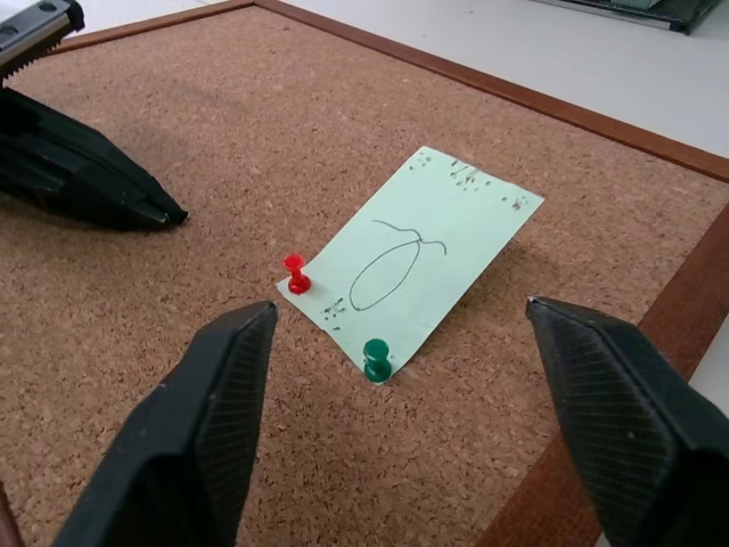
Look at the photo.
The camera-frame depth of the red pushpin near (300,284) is 147 mm.
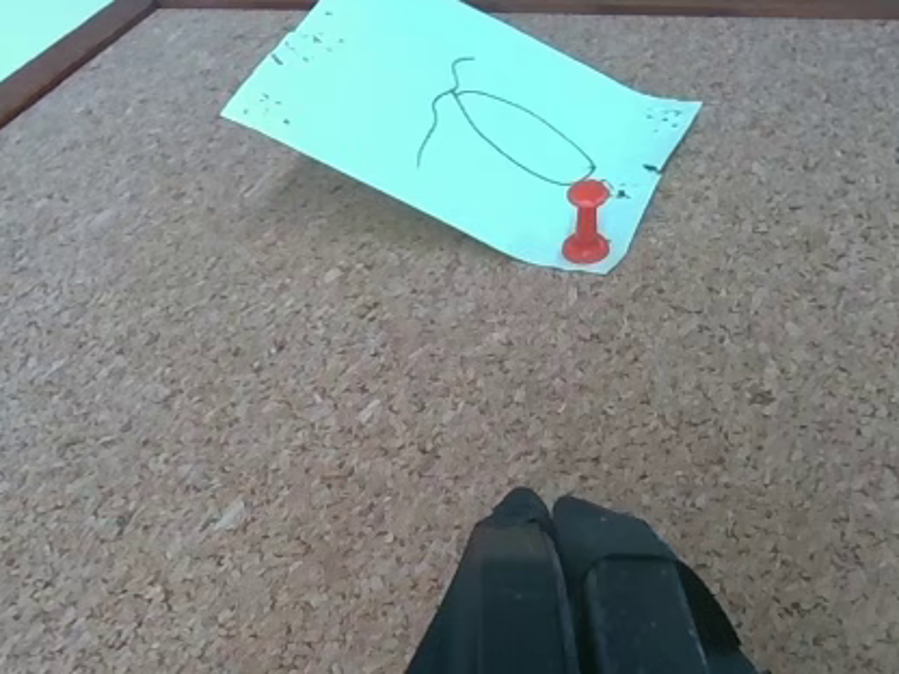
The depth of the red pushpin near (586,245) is 143 mm.
